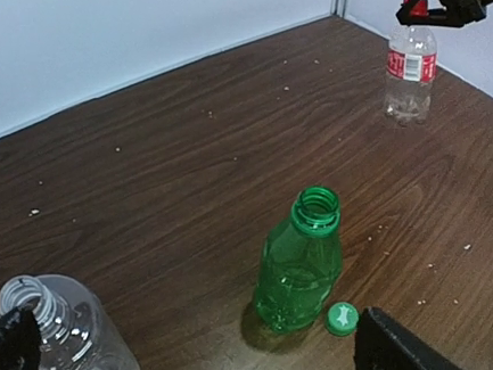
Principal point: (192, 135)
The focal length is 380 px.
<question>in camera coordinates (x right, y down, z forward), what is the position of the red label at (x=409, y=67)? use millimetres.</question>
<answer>261, -83, 407</answer>
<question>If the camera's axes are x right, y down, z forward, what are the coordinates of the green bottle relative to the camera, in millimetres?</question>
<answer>71, 87, 235</answer>
